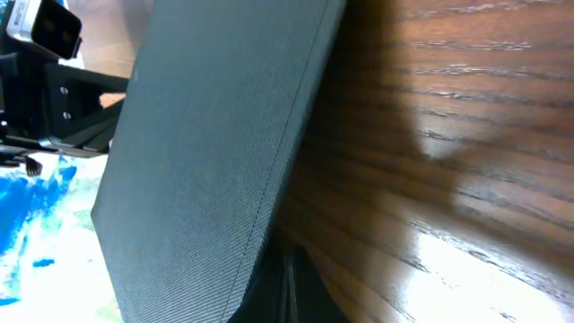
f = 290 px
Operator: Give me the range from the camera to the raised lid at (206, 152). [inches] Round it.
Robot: 4 in
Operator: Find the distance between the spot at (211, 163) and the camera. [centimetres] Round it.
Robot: 11 cm
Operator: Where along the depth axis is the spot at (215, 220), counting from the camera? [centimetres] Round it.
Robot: 10 cm
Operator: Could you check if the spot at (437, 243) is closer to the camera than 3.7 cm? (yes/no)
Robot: No
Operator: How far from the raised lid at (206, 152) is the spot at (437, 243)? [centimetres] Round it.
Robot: 8 cm
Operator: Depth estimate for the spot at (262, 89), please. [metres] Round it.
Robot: 0.09 m
